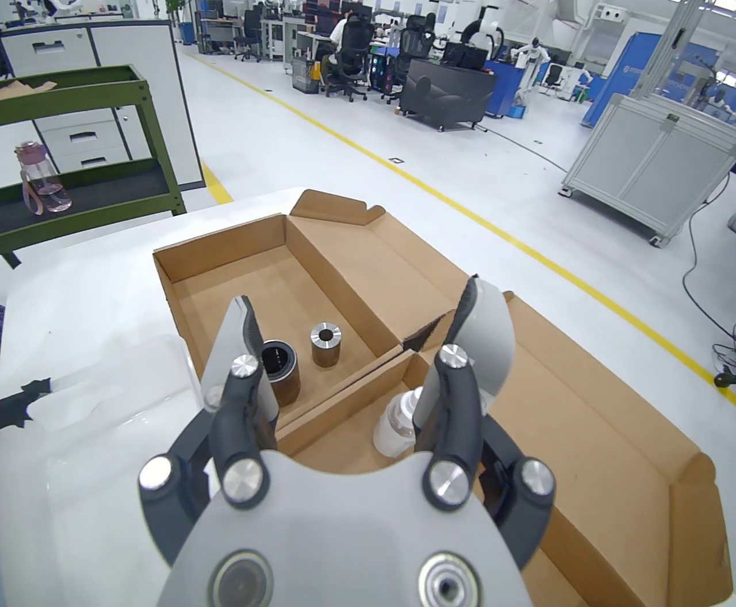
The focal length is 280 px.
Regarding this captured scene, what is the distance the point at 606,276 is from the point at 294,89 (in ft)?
14.00

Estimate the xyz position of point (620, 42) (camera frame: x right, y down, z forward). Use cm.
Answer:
(513.1, -482.6, 442.5)

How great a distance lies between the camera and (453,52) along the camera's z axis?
286.4cm

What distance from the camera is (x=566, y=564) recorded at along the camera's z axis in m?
0.23

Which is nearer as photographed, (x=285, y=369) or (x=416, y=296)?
(x=285, y=369)

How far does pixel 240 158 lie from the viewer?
211.0 centimetres

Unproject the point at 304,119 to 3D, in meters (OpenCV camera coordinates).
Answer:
(-0.533, -1.884, 2.909)

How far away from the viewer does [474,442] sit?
0.07 metres

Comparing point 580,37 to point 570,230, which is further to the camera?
point 580,37

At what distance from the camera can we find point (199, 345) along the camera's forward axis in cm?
37.5

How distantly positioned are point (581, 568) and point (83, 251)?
81.4 cm

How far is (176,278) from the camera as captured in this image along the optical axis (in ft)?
1.45

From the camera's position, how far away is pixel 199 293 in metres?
0.43

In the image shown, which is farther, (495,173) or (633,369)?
(495,173)

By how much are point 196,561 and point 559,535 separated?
13.12 inches

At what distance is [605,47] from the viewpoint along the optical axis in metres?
4.79

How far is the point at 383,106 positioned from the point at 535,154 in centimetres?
206.7
